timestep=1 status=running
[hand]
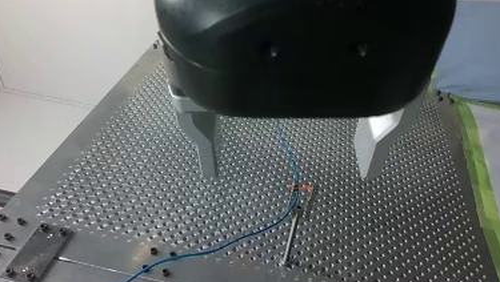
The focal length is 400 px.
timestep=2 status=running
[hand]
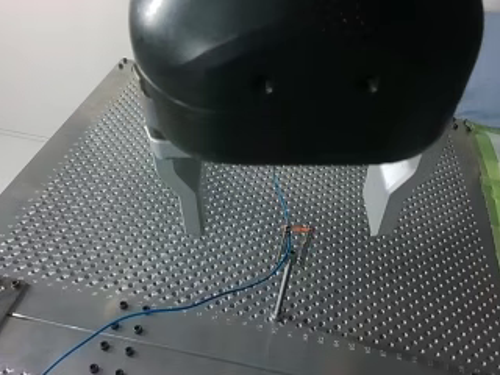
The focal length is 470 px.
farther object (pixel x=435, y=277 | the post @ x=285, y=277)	Pixel x=435, y=277
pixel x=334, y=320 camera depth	62.6 cm
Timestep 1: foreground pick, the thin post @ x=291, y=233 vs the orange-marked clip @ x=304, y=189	The thin post
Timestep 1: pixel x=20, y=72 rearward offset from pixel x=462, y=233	125.0 cm
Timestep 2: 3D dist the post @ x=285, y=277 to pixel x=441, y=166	49.6 cm
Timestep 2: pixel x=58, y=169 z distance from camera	80.5 cm
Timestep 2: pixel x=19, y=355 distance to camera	54.2 cm
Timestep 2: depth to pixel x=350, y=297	66.0 cm
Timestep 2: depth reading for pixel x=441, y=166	93.7 cm
